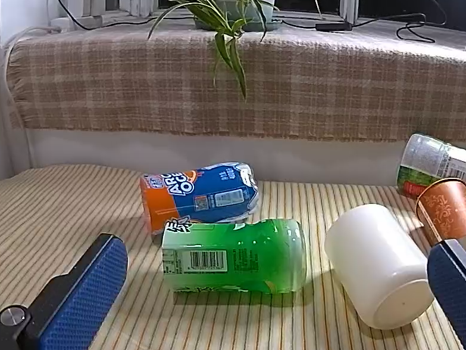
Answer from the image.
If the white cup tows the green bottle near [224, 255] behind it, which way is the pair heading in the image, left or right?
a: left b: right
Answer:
b: right
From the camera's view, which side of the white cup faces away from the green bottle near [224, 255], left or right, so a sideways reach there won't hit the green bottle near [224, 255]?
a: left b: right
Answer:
b: right
